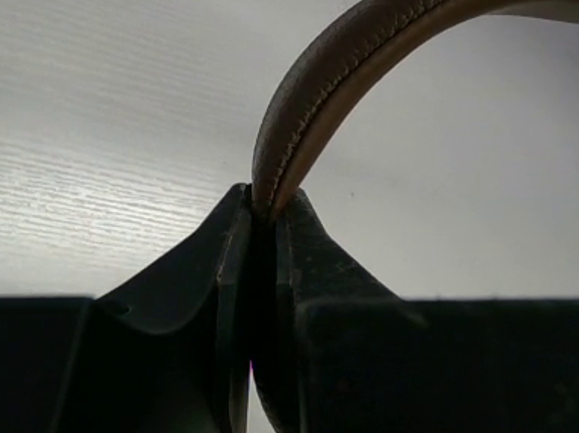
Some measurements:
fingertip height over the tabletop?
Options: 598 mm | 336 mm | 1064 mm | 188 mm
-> 188 mm
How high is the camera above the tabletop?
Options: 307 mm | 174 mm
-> 307 mm
